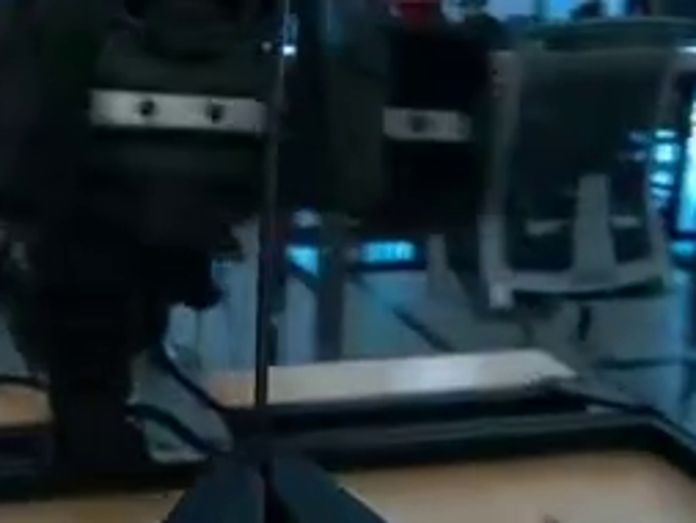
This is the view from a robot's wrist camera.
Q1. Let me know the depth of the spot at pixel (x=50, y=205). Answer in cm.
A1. 26.4cm

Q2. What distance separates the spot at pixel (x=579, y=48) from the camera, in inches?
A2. 89.1in

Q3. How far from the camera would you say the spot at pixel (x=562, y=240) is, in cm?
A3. 227.6cm

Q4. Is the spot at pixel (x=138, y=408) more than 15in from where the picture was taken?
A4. Yep

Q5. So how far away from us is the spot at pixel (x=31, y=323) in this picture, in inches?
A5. 19.3in

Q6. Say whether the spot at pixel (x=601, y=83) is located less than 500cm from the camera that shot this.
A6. Yep

